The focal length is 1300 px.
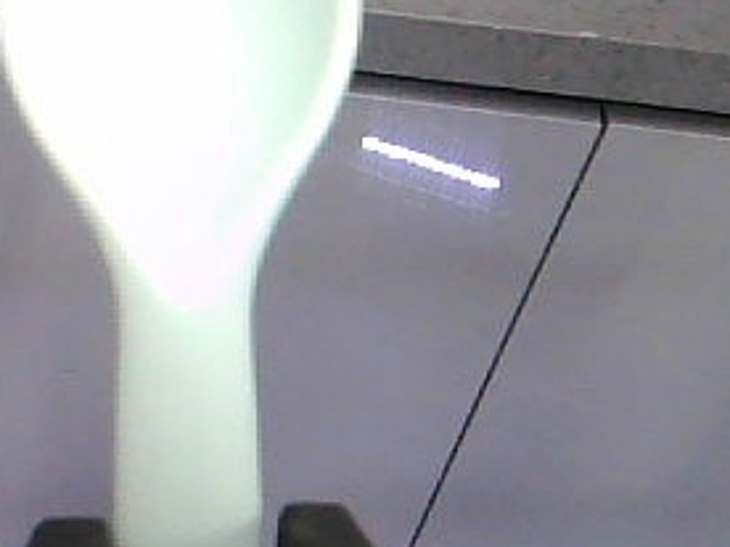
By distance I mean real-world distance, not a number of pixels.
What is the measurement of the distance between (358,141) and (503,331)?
205 mm

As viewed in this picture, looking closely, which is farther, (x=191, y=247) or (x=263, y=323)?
(x=263, y=323)

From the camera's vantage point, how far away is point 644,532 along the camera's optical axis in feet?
3.611

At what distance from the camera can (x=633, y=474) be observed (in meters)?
1.035

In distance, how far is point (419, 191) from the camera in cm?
80.4

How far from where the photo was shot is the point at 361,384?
3.131 feet

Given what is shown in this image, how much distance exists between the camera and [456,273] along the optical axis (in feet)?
2.833

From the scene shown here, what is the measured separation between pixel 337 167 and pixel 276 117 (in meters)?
0.655

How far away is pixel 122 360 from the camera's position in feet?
0.409

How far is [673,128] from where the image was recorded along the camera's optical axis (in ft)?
2.521

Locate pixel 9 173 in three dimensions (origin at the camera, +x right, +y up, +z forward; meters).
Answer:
(-0.220, 0.063, 0.788)

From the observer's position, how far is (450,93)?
749 millimetres

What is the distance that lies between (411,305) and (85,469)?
329mm

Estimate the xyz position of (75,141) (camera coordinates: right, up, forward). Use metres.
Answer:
(-0.029, 0.013, 0.128)

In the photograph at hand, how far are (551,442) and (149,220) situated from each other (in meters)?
0.904

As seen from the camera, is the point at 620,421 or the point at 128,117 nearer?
the point at 128,117

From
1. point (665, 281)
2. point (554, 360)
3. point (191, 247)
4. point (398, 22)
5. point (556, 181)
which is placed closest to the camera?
point (191, 247)

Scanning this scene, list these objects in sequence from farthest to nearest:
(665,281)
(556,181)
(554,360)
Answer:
(554,360) → (665,281) → (556,181)

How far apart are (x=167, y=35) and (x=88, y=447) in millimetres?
917

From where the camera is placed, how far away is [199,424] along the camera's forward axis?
12.4 cm

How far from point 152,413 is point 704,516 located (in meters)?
1.015

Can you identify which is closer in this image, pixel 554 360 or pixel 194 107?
pixel 194 107

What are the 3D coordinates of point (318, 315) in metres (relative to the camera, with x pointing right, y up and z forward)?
(-0.032, -0.029, 0.893)
